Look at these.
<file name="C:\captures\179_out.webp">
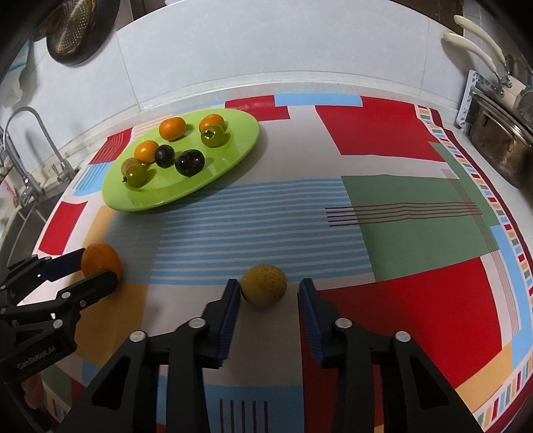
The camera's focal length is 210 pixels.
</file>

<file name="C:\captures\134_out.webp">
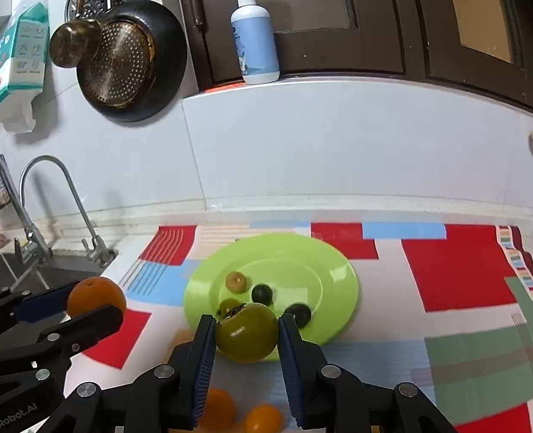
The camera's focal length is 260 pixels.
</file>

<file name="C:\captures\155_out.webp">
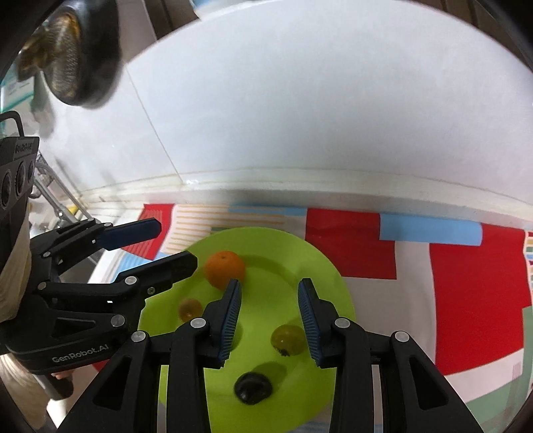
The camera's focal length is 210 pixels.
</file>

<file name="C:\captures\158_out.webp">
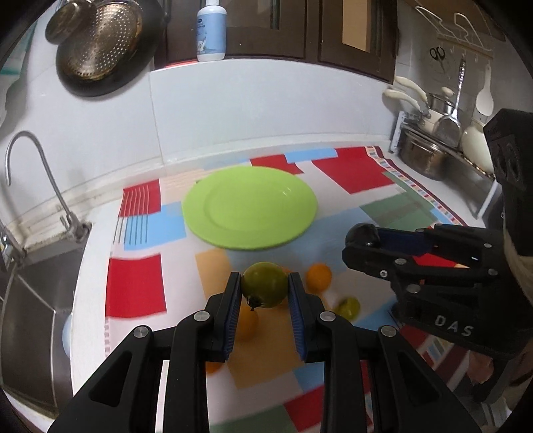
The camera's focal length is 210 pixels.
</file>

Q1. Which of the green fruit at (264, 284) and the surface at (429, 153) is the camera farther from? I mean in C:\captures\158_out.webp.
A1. surface at (429, 153)

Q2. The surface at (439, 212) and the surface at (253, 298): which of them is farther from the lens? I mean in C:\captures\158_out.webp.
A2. surface at (439, 212)

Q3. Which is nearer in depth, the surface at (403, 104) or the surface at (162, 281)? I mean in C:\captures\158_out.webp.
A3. surface at (162, 281)

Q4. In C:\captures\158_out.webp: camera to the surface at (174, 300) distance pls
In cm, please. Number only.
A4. 21.2

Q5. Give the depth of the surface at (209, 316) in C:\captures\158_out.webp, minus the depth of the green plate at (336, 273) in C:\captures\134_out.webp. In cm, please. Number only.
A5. -24.8

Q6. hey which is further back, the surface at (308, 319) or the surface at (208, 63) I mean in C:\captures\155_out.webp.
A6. surface at (208, 63)

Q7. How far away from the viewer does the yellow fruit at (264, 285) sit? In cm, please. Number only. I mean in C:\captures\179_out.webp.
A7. 10.9

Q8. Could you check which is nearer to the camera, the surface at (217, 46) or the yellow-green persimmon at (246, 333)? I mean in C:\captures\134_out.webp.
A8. yellow-green persimmon at (246, 333)

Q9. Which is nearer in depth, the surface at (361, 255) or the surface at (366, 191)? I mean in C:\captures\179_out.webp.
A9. surface at (361, 255)

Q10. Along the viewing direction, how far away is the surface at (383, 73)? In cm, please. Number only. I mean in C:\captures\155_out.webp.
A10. 11.2

